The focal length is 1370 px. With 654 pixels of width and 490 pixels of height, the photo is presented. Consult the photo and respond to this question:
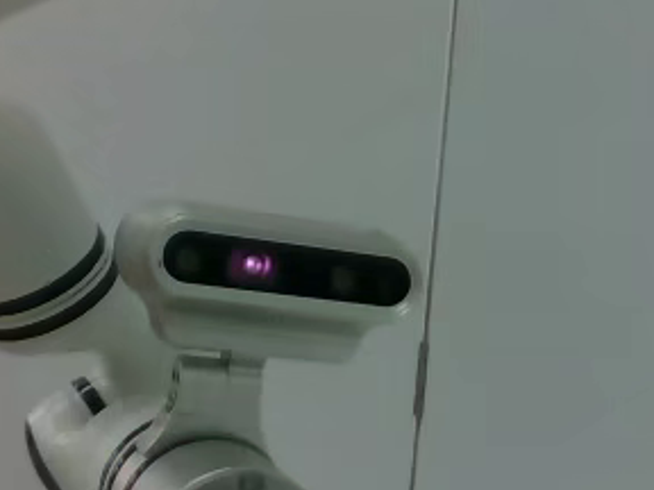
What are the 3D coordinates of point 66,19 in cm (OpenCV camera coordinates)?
(-13.9, -12.1, 76.3)

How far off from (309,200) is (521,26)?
15.5 centimetres

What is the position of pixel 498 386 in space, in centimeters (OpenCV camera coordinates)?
(9.9, 8.2, 78.4)

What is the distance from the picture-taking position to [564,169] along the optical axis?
2.568ft

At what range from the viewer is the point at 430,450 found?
0.78 meters

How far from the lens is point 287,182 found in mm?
772

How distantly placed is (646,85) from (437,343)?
0.626 ft

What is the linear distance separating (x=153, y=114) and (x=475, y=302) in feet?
0.68

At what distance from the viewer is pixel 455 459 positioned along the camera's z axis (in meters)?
0.78

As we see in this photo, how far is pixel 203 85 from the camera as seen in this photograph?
2.520 feet

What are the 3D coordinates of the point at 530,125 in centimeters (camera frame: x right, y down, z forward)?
(11.6, -6.8, 78.0)

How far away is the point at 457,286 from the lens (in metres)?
0.78

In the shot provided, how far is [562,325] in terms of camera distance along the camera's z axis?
2.578ft

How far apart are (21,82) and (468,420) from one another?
0.31 m

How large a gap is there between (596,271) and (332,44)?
19.8 centimetres

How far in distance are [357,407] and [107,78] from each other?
0.23m

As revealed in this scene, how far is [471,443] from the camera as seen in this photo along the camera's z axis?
2.571ft

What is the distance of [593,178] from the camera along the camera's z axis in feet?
2.57
